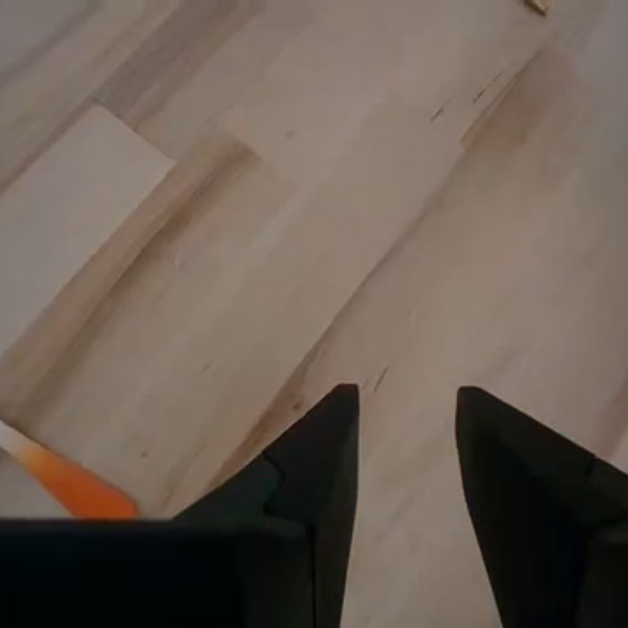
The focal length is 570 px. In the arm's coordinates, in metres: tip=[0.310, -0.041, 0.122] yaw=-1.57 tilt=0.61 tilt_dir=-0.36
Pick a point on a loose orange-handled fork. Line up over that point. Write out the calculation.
Loose orange-handled fork: at (68, 484)
Where the gripper would land: (315, 431)
Gap right in the picture ≈ -0.095 m
Gap up in the picture ≈ -0.020 m
Picture right, in the arm's axes = (cos(yaw), sin(yaw)) = (cos(-1.57), sin(-1.57)) = (0.001, -1.000)
Picture up, in the arm's axes = (-sin(yaw), cos(yaw)) = (1.000, 0.001)
Move = gap right · picture right + gap up · picture up = -0.095 · (0.001, -1.000) + (-0.020) · (1.000, 0.001) = (-0.020, 0.095) m
New position = tip + move = (0.310, -0.041) + (-0.020, 0.095) = (0.290, 0.054) m
Length of the move = √((-0.020)² + 0.095²) = 0.097 m
Lined up before the move (within 0.02 m)? 0.097 ≥ 0.02, so no
